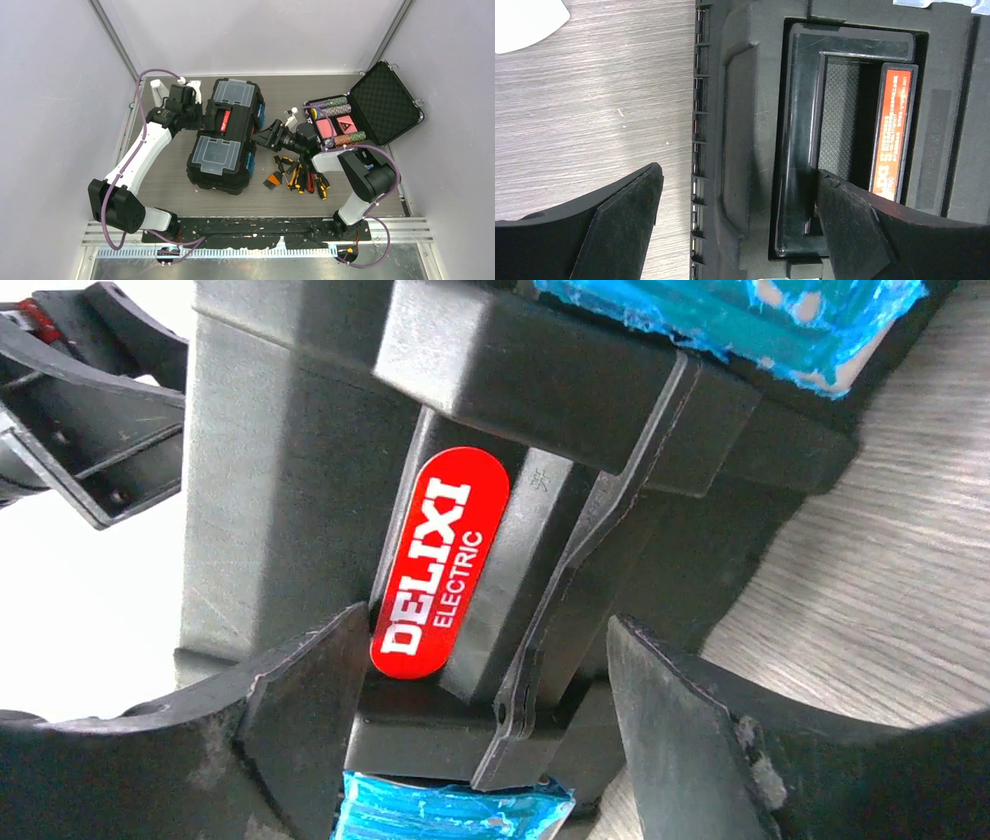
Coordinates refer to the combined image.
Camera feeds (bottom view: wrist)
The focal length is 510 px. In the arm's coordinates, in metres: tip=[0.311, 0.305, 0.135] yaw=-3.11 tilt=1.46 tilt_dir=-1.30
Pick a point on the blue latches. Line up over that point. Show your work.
Blue latches: at (723, 308)
Where the gripper would land: (487, 618)
Error right in the picture ~ 0.085 m
Error up in the picture ~ 0.043 m
Picture right, in the arm's axes = (cos(yaw), sin(yaw)) = (cos(-3.11), sin(-3.11)) = (-1.000, -0.032)
Picture up, in the arm's axes = (-sin(yaw), cos(yaw)) = (0.032, -1.000)
Move = error right * picture right + error up * picture up = 0.085 * (-1.000, -0.032) + 0.043 * (0.032, -1.000) = (-0.084, -0.046) m
Goal = tip + move = (0.311, 0.305) + (-0.084, -0.046) = (0.227, 0.259) m
Length of the move = sqrt((-0.084)**2 + (-0.046)**2) = 0.096 m
Lined up already (within 0.02 m)? 0.096 >= 0.02, so no
